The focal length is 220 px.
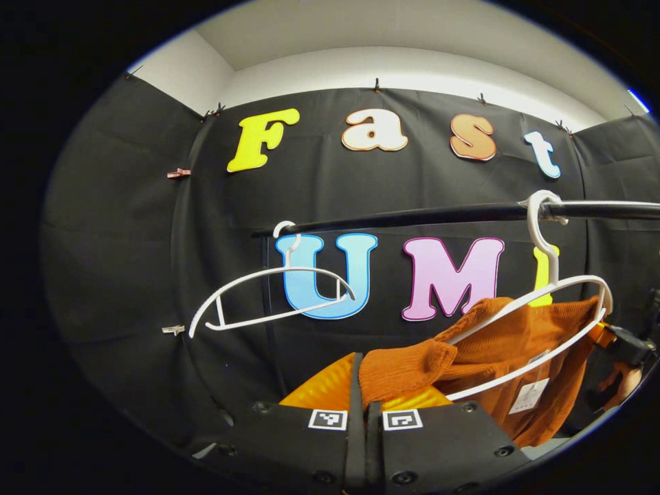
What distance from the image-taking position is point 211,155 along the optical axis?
807 millimetres

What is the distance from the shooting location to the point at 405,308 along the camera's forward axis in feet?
1.982

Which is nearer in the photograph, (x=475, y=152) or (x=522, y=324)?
(x=522, y=324)

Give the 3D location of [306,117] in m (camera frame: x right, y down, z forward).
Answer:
(-0.117, -0.594, 0.743)

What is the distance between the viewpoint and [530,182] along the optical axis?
0.542m

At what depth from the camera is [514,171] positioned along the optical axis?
563 millimetres

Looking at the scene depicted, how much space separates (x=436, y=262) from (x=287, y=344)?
22.62 inches

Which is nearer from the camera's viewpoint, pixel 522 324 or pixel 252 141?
pixel 522 324

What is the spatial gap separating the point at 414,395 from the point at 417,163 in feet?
2.476

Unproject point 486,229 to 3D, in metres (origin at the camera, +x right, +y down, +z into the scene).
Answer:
(0.495, -0.070, 0.572)

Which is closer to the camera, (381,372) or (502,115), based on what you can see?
(381,372)

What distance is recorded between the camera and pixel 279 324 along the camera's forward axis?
683 millimetres

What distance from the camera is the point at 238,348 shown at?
0.740m

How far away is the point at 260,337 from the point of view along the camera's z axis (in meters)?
0.714

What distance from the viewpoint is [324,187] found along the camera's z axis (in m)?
0.706

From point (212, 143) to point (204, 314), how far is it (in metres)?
0.851

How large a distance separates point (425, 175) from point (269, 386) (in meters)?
1.095
